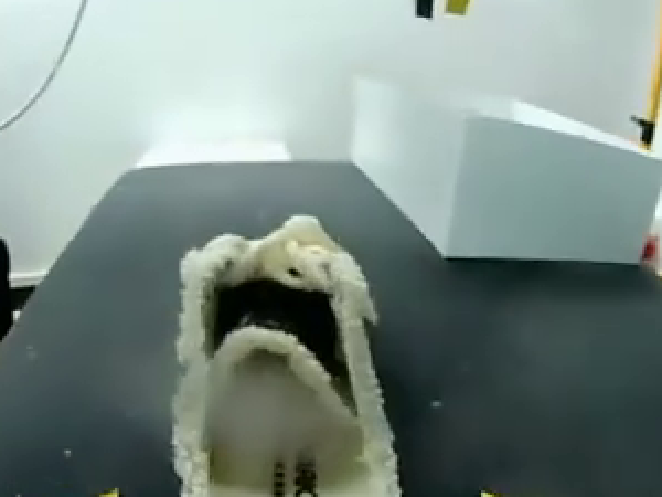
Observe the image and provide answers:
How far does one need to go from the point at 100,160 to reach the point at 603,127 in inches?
78.43

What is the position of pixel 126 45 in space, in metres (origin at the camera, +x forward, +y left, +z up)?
(1.379, 0.667, 0.724)

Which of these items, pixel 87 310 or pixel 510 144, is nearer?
pixel 87 310

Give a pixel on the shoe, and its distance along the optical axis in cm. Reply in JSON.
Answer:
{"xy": [285, 458], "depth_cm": 17.5}

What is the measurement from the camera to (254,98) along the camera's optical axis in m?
1.540

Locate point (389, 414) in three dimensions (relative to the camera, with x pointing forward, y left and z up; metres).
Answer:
(0.245, -0.033, -0.091)

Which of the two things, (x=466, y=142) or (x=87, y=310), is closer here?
(x=87, y=310)

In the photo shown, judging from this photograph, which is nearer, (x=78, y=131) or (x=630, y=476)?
(x=630, y=476)

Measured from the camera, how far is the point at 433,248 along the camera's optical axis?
46.5 centimetres

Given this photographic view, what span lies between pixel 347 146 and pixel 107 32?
3.109ft

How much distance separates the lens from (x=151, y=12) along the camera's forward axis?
1.352 meters

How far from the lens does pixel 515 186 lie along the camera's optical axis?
0.430 meters

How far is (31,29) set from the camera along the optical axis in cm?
126.6

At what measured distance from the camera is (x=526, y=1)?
58.50 inches

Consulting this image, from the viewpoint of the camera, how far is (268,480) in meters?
0.164

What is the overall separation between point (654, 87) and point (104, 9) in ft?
5.827

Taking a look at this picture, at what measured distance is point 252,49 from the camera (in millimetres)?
1473

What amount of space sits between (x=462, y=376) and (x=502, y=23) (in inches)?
65.05
